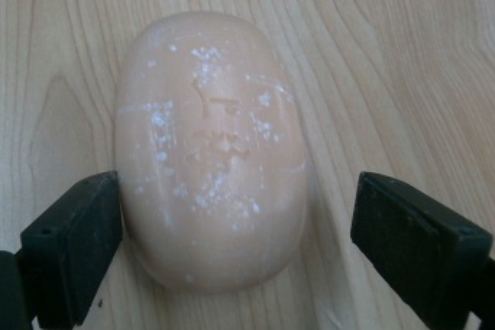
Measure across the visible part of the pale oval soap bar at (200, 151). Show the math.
Physical size: about 5.4 cm
Endpoints: (115, 158), (303, 144)
Apparent size = sqrt((303 - 115)^2 + (158 - 144)^2) = 189 px
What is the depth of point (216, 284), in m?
0.080
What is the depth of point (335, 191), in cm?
11.5
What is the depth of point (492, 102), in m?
0.131
